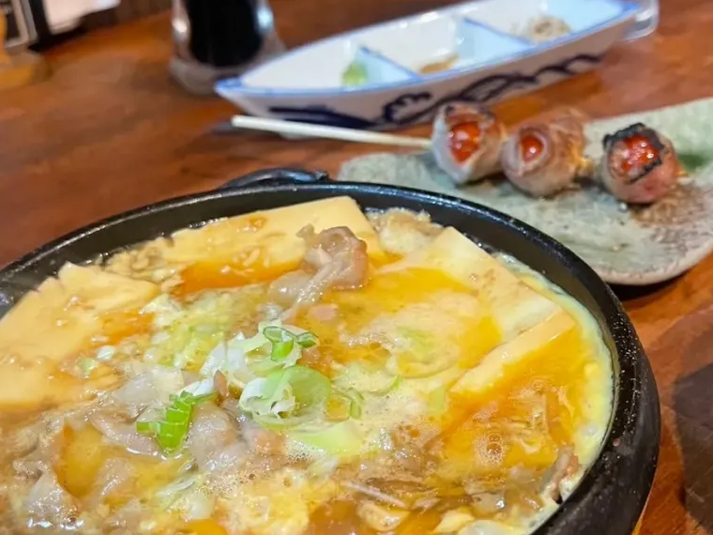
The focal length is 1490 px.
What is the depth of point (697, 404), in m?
0.482
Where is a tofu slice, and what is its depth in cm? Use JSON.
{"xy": [267, 236], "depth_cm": 50.1}
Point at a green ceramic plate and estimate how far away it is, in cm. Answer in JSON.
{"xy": [613, 226], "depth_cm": 54.7}
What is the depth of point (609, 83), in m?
0.687
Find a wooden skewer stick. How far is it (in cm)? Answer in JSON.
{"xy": [328, 132], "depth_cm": 61.9}
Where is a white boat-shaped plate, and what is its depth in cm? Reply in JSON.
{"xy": [443, 58], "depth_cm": 70.5}
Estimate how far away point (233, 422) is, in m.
0.432
